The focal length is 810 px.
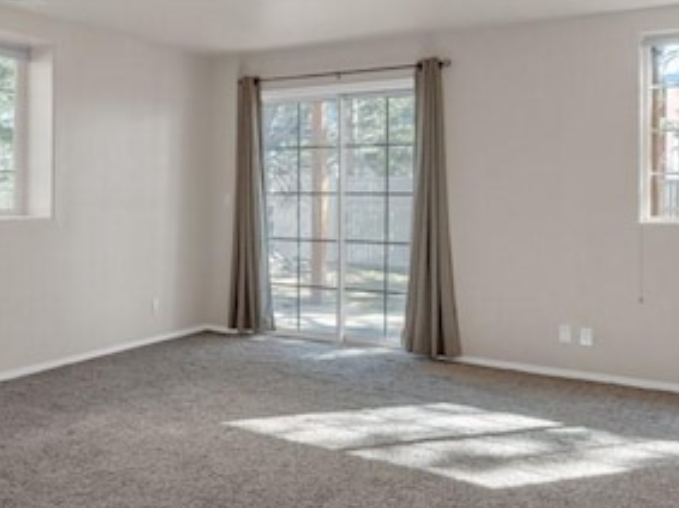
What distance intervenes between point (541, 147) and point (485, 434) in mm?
2421

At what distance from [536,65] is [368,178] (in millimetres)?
1604

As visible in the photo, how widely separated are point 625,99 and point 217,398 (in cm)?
341

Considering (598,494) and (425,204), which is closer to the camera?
(598,494)

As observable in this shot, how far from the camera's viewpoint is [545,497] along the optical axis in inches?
144

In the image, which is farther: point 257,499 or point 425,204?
point 425,204

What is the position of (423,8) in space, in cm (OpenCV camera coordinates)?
(56, -169, 558)

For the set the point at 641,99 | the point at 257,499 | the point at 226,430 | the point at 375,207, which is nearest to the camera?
the point at 257,499

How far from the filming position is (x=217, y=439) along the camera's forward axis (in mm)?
4222

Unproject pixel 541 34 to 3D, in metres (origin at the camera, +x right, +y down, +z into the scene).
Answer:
(1.43, -1.60, 6.04)

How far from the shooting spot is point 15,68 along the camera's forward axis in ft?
18.0

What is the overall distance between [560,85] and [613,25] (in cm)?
52

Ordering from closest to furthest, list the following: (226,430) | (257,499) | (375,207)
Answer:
(257,499)
(226,430)
(375,207)

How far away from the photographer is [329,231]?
7.07 meters

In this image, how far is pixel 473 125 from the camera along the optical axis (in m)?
6.32

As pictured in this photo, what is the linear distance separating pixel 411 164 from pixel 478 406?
2.25 metres

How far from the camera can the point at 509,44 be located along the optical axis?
615 centimetres

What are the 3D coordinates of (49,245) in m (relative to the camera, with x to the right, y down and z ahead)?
(-2.08, -0.06, 5.59)

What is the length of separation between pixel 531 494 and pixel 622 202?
9.28 ft

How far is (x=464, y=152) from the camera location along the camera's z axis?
637 centimetres

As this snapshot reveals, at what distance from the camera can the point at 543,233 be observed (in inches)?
242

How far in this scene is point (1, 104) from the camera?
5.40 meters

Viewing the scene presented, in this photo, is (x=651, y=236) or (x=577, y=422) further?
(x=651, y=236)
